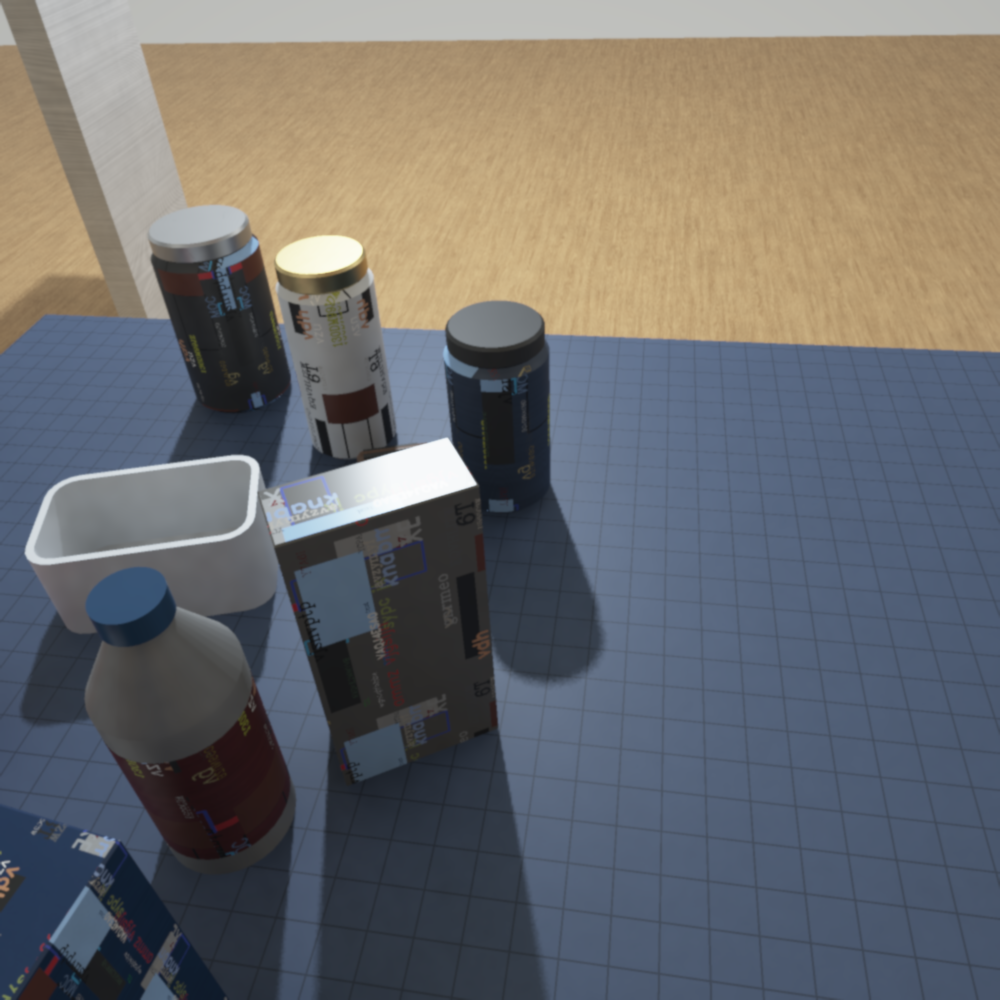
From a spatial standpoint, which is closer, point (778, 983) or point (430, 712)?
point (778, 983)

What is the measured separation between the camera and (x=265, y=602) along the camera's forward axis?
1.780 feet

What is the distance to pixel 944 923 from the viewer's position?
0.379 meters

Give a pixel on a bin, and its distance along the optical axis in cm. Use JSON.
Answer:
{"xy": [153, 519], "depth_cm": 57.7}

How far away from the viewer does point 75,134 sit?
1816 millimetres

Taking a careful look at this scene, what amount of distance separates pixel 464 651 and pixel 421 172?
113.86 inches

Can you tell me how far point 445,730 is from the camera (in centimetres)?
44.6

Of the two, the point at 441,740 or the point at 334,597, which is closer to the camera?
the point at 334,597

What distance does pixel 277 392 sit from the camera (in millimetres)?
706

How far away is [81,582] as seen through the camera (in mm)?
502

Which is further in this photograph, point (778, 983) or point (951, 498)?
point (951, 498)

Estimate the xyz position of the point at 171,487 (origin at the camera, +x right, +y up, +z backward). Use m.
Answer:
(-0.216, 0.008, -0.563)

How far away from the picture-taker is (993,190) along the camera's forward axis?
2.678 meters

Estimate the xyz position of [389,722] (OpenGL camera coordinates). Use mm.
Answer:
(-55, -110, -423)

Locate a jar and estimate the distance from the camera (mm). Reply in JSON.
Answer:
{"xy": [220, 307], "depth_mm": 636}

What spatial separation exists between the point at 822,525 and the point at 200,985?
0.454m

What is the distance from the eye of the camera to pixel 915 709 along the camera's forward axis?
462 millimetres

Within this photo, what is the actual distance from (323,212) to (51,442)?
2295mm

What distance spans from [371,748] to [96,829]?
0.144m
